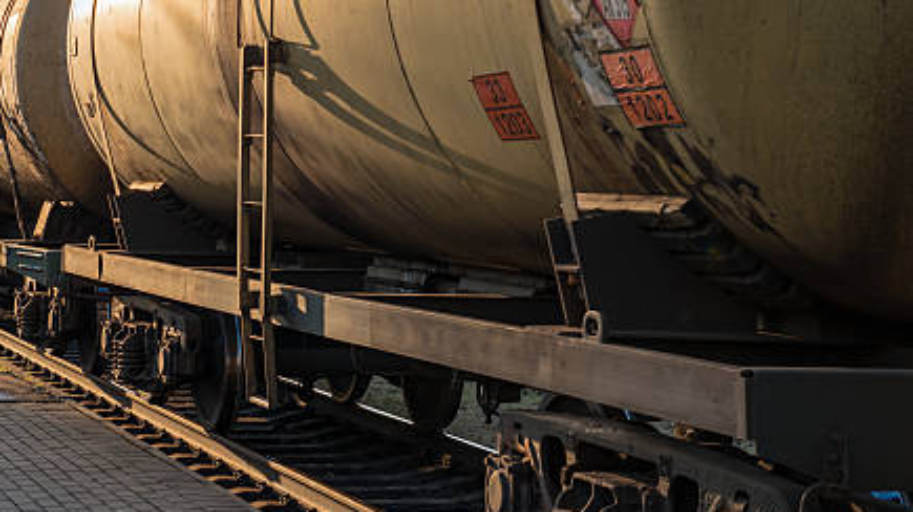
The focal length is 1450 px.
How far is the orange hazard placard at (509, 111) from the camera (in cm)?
569.1
